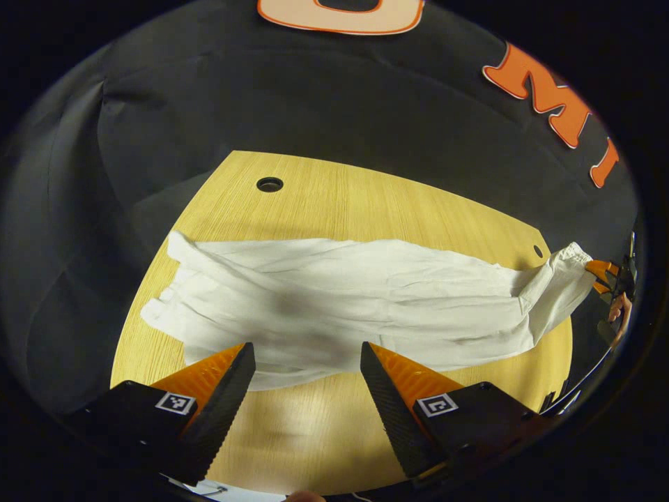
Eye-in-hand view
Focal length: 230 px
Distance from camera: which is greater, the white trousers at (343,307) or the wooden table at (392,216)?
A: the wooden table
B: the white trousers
A

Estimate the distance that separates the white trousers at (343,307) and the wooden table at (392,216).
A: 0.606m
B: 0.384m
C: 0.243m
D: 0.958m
C

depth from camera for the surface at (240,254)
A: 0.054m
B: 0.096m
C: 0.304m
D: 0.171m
C

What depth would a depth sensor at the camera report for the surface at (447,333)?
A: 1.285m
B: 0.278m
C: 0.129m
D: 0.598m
B

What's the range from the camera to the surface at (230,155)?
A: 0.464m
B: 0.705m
A

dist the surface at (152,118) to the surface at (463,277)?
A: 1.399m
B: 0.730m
B

